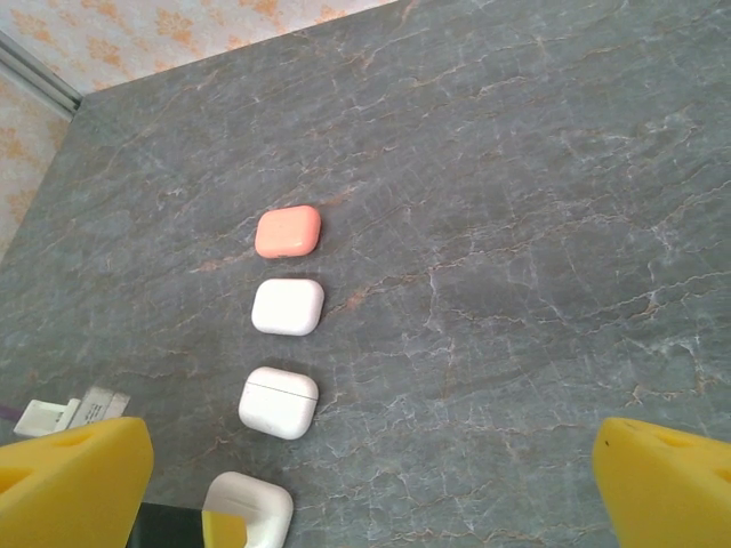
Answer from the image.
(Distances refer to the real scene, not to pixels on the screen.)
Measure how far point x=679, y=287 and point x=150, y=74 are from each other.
0.728 meters
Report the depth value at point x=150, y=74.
0.672 meters
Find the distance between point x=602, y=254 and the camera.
0.284 meters
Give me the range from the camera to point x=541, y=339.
0.277 meters
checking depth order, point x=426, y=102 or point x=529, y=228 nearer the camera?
point x=529, y=228
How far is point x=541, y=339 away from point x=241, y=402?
0.214 meters
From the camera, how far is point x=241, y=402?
0.326 meters
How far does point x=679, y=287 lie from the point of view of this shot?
0.259 meters
